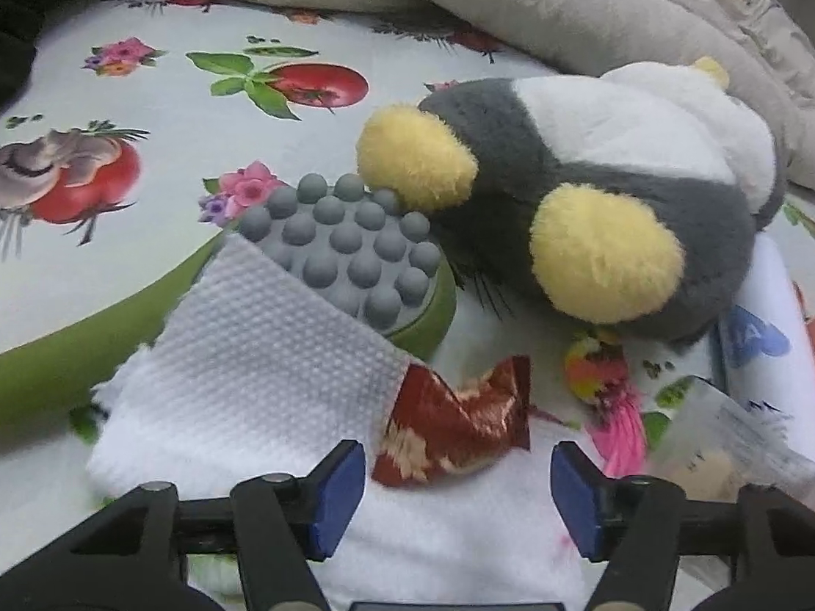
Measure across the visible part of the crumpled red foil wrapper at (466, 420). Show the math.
Physical span ≈ 5.7 cm
Endpoints: (384, 426), (528, 417)
Span in pixels = sqrt((528 - 384)^2 + (426 - 417)^2) = 144 px
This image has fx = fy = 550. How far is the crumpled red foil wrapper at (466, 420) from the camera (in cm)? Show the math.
Depth = focal length * physical span / span in pixels = 550 * 5.7 / 144 = 21.8 cm
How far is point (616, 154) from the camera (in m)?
0.228
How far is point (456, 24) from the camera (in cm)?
47.0
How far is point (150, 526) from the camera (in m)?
0.073
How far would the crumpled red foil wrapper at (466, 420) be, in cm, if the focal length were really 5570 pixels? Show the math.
Depth = focal length * physical span / span in pixels = 5570 * 5.7 / 144 = 220.5 cm
